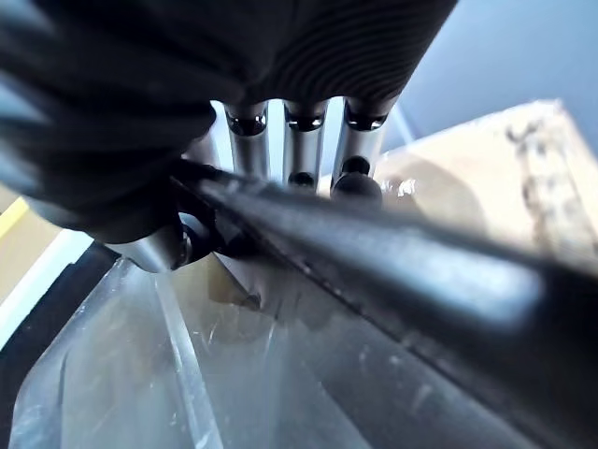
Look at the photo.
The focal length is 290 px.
Tell me the distance between the surface at column 353, row 216 and the surface at column 287, row 168.

73 millimetres

How far does the camera sit from the surface at column 116, row 151?

67 millimetres

Looking at this photo, what's the depth of the surface at column 518, row 255?

70 millimetres

How far is the surface at column 517, row 360 from the surface at column 116, row 151?

99 millimetres

